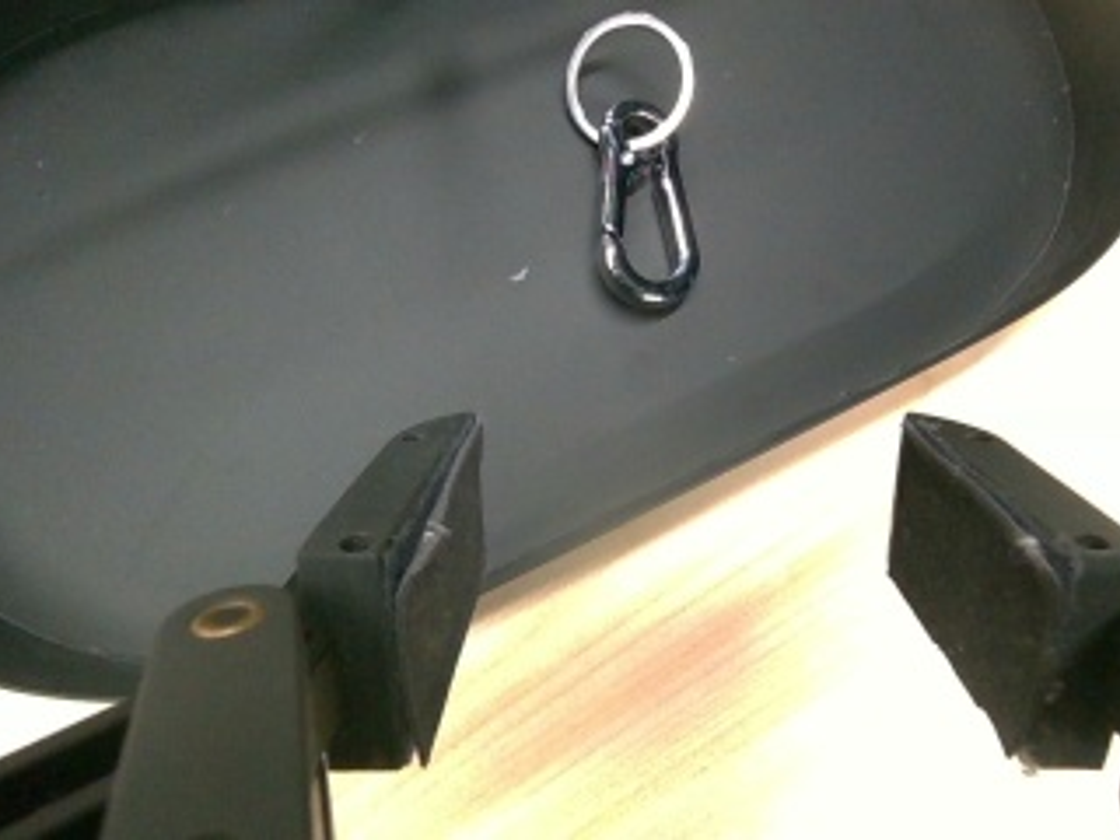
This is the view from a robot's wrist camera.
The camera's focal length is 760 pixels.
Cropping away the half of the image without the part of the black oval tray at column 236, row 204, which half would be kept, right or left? Left
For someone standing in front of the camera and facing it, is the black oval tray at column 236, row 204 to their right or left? Right
